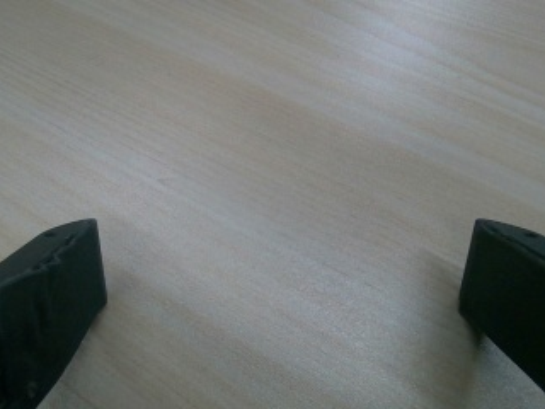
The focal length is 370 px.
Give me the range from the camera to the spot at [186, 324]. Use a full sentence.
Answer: Relative to the camera, the spot at [186, 324] sits at a depth of 9.7 cm.
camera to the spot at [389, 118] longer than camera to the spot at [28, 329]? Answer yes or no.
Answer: Yes
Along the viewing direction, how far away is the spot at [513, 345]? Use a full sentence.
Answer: Judging by eye, the spot at [513, 345] is 7.5 cm from the camera.
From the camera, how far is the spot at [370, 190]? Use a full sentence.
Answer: In this image, the depth of the spot at [370, 190] is roughly 11.8 cm.
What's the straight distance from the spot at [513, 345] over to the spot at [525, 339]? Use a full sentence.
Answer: A straight line from the spot at [513, 345] to the spot at [525, 339] would be 0.3 cm long.
